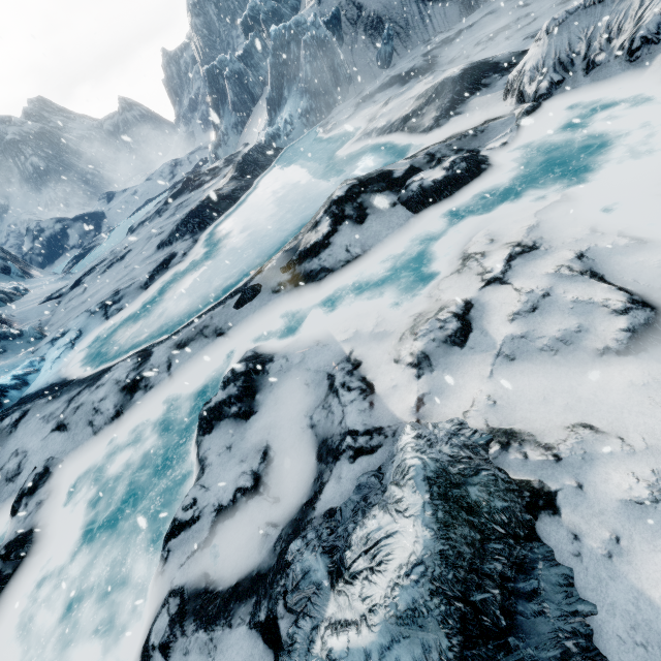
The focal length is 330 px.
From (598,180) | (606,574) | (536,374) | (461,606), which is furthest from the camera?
(598,180)

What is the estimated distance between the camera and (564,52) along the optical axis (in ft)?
26.5

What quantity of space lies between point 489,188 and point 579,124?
234 cm

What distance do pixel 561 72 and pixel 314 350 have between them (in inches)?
361

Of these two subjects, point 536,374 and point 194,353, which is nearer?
point 536,374

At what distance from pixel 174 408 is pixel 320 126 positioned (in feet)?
69.7

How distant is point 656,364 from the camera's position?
3164mm

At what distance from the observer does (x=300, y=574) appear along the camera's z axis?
2607 millimetres

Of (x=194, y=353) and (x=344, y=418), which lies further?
(x=194, y=353)

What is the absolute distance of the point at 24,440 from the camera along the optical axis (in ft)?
27.7

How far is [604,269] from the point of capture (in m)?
4.04

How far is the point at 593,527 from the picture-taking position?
2.44m

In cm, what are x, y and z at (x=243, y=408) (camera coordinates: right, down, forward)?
(-141, 126, 534)

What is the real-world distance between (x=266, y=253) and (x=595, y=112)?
9.00m

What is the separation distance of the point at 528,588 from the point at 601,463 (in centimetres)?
120

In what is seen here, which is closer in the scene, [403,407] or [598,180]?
[403,407]

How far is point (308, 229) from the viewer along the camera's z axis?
8.49 meters

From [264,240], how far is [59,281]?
2450cm

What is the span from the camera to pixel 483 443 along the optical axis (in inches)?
122

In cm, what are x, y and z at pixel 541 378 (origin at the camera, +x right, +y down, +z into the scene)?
(226, 51, 353)

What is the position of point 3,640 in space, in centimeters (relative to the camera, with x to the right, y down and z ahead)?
(-482, 457, 487)

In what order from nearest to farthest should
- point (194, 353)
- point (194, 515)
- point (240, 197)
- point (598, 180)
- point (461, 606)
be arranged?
point (461, 606)
point (194, 515)
point (598, 180)
point (194, 353)
point (240, 197)

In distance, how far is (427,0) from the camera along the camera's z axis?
21844 mm
